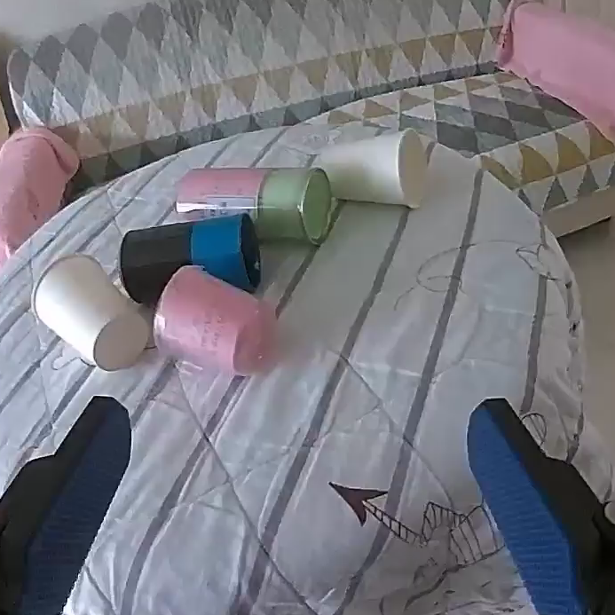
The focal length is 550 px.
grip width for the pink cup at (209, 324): 5.8 centimetres
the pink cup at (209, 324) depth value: 35.9 centimetres
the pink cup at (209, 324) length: 8.3 centimetres
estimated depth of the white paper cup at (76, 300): 39.7 centimetres
